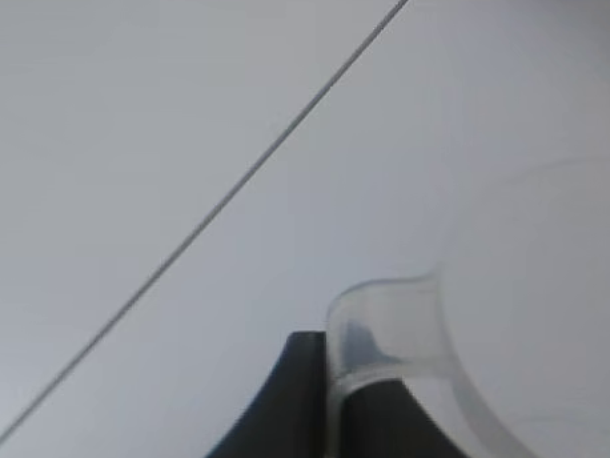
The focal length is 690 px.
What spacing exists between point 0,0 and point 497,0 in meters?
0.394

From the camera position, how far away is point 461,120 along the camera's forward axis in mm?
466

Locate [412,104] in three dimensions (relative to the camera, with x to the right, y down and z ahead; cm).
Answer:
(7.5, -8.7, 47.6)

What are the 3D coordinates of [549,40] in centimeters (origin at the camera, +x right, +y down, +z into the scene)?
(16.7, -12.9, 46.2)

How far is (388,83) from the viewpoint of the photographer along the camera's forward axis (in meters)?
0.482

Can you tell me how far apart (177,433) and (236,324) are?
0.082 m

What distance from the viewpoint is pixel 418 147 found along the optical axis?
1.540 feet

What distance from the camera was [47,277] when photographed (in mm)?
517

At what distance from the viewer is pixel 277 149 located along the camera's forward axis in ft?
1.613

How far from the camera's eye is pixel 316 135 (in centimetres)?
48.7

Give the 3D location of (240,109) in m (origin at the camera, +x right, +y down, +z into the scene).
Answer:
(-0.047, -0.087, 0.504)

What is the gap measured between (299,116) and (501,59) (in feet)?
0.480

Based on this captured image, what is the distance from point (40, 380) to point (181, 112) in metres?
0.217

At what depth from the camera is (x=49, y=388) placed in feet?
1.665

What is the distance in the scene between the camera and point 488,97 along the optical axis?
465 mm

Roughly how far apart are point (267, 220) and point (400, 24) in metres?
0.169

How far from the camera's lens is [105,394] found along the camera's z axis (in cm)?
49.0

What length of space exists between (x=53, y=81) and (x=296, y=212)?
0.734ft
